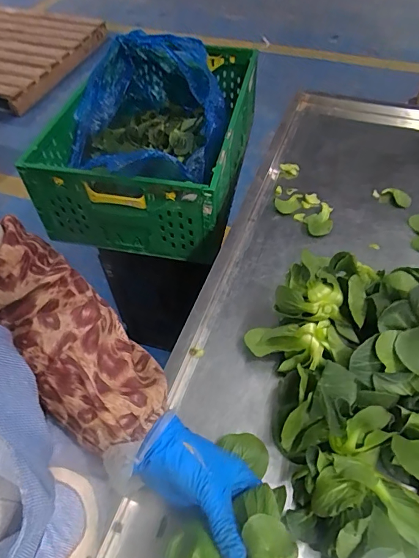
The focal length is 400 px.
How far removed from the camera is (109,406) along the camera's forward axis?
1.006 feet

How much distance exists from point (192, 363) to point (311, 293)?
6.52 inches

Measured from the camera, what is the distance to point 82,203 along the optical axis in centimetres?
81.4

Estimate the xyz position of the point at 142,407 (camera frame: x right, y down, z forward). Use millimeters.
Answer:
(-53, 102, 320)

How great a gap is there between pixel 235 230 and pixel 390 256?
230 mm

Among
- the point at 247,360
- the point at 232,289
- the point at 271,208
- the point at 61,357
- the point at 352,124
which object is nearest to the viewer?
the point at 61,357

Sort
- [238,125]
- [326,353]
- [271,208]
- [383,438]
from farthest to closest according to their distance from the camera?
[238,125]
[271,208]
[326,353]
[383,438]

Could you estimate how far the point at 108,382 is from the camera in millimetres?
328

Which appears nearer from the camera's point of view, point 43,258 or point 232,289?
point 43,258

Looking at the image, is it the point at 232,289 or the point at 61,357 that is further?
the point at 232,289

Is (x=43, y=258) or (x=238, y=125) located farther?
(x=238, y=125)

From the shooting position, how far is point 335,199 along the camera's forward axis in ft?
2.117

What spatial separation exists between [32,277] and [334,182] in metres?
0.526

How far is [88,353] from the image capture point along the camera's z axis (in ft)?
1.040

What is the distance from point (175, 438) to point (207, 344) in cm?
17.5

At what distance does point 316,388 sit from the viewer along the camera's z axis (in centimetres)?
40.6

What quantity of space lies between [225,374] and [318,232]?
0.267 m

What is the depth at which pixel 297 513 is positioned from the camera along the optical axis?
367 mm

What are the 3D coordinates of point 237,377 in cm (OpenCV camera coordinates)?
(3.2, 11.6, 47.1)

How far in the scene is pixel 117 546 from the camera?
1.232ft

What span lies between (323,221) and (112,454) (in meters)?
0.447

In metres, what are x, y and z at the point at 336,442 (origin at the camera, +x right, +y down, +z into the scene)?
(0.122, 0.157, 0.385)

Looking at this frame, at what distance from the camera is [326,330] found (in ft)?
1.438
